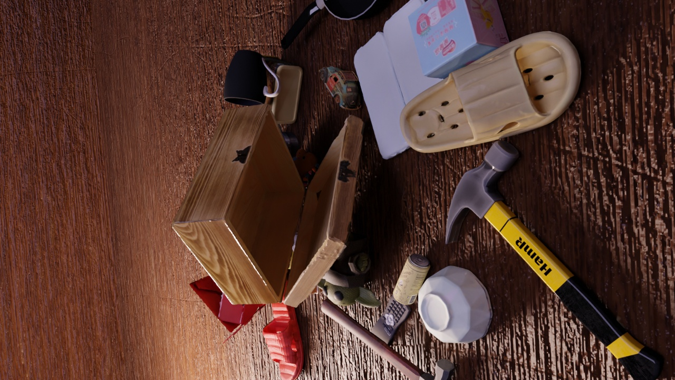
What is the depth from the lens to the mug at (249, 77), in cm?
97.7
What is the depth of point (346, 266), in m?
0.86
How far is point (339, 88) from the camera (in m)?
0.85
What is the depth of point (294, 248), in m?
1.00
